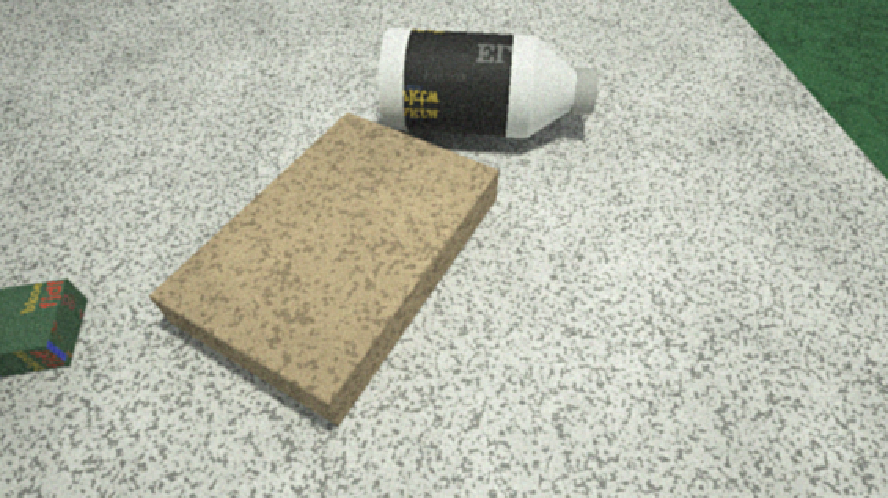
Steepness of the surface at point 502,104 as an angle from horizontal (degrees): 73
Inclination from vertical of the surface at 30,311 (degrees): 90
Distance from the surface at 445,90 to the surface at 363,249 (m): 0.115
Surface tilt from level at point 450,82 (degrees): 53
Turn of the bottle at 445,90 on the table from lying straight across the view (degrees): 7
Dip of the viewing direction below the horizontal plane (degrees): 53
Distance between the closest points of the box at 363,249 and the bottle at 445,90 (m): 0.006
